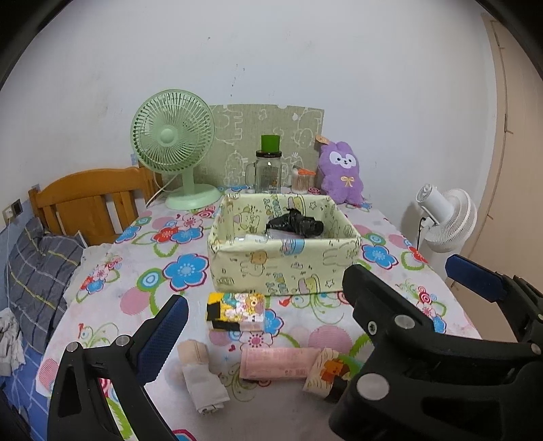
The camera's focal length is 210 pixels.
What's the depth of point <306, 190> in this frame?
Its depth is about 652 mm.
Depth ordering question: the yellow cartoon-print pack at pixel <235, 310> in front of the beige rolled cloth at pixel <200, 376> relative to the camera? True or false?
False.
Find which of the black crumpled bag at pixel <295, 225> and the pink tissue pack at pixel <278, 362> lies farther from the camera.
It's the black crumpled bag.
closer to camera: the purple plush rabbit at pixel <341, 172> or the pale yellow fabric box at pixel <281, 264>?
the pale yellow fabric box
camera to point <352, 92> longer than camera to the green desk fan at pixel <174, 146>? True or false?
True.
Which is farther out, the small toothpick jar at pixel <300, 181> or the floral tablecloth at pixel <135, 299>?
That's the small toothpick jar.
